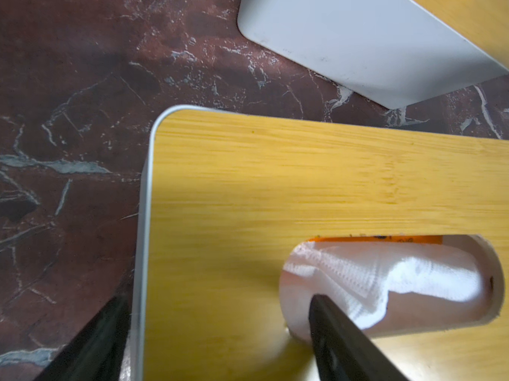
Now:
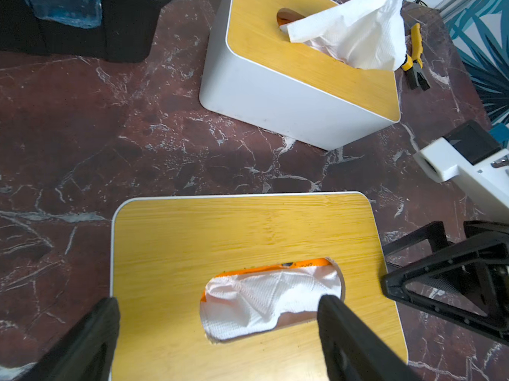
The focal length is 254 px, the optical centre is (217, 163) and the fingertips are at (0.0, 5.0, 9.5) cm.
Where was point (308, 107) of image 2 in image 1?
[396, 36]
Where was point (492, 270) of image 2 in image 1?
out of view
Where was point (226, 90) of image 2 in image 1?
[285, 1]
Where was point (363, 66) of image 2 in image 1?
out of view
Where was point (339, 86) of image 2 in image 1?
[447, 8]
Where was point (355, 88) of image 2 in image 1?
[465, 15]
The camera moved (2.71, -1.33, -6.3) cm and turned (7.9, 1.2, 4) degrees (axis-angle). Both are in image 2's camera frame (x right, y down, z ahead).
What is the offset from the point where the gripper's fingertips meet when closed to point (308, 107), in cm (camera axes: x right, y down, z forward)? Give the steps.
In image 1: (396, 36)
Lens distortion: small
Without the rotation = (396, 36) rotated by (-7.9, -1.2, -4) degrees = (371, 68)
Parallax in x = 371 - 308 = 63 px
Pixels from centre = 371 - 217 = 154 px
Depth = (focal length × move right - pixels from centre × move ahead) / parallax = (254 × 2.71 - 154 × (-6.3)) / 63 = (688.34 - (-970.2)) / 63 = 1658.54 / 63 = 26.3 cm
Right of the camera ≈ 9.4 cm
Down from the camera ≈ -5.5 cm
From the fingertips = (right, down, depth) - fingertips = (9.4, -5.5, 26.3) - (0.0, 5.0, 9.5) = (9.4, -10.5, 16.8) cm
Between the fingers? no
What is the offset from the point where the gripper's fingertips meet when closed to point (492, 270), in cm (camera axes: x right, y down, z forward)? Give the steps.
In image 1: out of view, so can't triangulate
Depth by eye ≈ 16.5 cm
Right of the camera ≈ 17.9 cm
Down from the camera ≈ 6.6 cm
From the fingertips = (right, down, depth) - fingertips = (17.9, 6.6, 16.5) - (0.0, 5.0, 9.5) = (17.9, 1.6, 7.0) cm
Between the fingers? no
